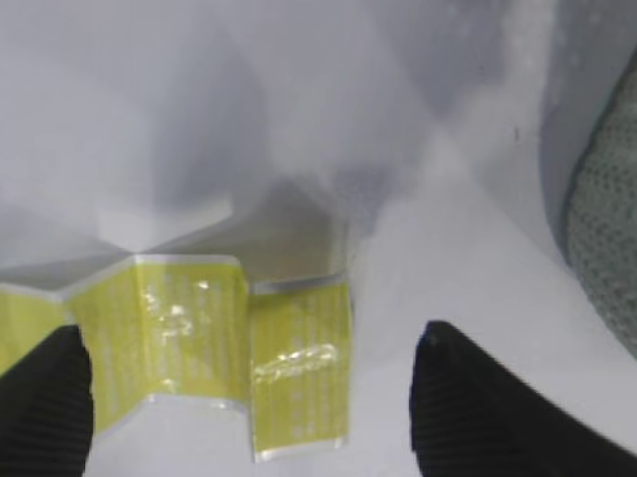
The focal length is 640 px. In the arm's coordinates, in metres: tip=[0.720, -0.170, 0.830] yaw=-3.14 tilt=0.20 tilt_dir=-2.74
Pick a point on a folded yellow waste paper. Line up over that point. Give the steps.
Folded yellow waste paper: at (189, 325)
Spot straight below the gripper: (238, 313)
Error right in the image ≈ -0.008 m
Error up in the image ≈ -0.012 m
Image right, in the arm's axes = (cos(yaw), sin(yaw)) = (cos(-3.14), sin(-3.14)) = (-1.000, -0.002)
Image up, in the arm's axes = (-sin(yaw), cos(yaw)) = (0.002, -1.000)
Move = error right * image right + error up * image up = -0.008 * (-1.000, -0.002) + (-0.012) * (0.002, -1.000) = (0.008, 0.012) m
Goal = tip + move = (0.720, -0.170) + (0.008, 0.012) = (0.728, -0.158) m
Distance to move = sqrt(0.008^2 + 0.012^2) = 0.014 m
Lined up before moving (within 0.02 m)? 0.014 < 0.02, so yes
